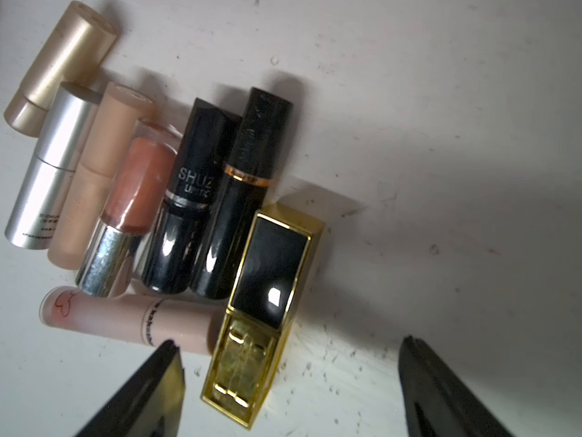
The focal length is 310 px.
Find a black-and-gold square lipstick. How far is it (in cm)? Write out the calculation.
Pixel: (284, 235)
Edge pixels: (228, 304), (290, 325)
Apparent span = sqrt((290 - 228)**2 + (325 - 304)**2) = 65 px
Real span ~ 2.4 cm
Depth = focal length * real span / apparent span = 310 * 2.4 / 65 = 11.4 cm
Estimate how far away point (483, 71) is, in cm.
11.0
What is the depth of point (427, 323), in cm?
11.8
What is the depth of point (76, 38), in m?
0.137
